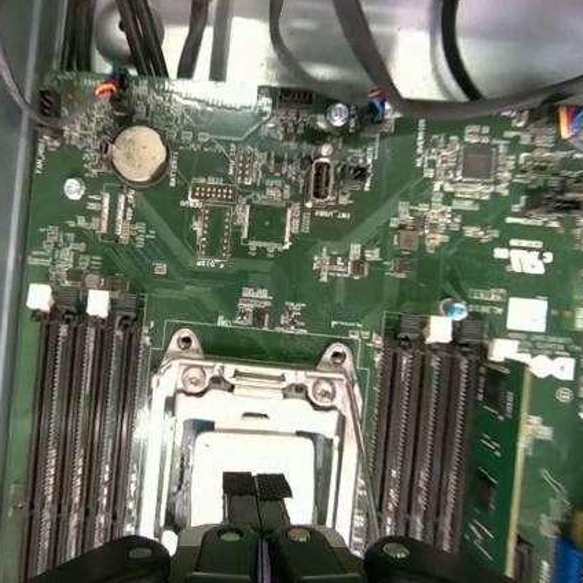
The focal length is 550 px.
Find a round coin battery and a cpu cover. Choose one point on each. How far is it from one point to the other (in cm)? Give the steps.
Round coin battery: pixel (140, 154), depth ≈ 19.5 cm
Cpu cover: pixel (186, 381), depth ≈ 19.3 cm
Offset in the image plane ≈ 8.2 cm
Depth offset = 19.5 − 19.3 = 0.2 cm
Straight-line distance = √(offset in the image plane² + depth offset²) = √(8.2² + 0.2²) = 8.2 cm
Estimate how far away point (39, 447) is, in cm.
19.9
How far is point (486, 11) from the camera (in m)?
0.210
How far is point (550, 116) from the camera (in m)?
0.185
